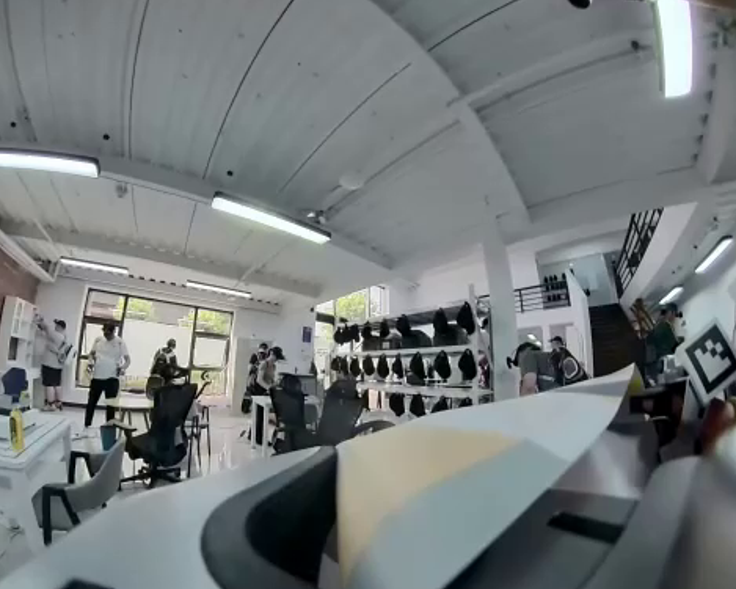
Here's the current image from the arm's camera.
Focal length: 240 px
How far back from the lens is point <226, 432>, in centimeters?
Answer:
301.1cm
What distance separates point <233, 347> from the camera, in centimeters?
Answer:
412.3cm
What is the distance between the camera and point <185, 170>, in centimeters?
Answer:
169.0cm
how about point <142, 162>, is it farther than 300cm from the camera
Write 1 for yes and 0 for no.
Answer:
0
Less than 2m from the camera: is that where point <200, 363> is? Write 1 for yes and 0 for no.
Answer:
0
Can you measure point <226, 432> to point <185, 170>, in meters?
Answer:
3.743m
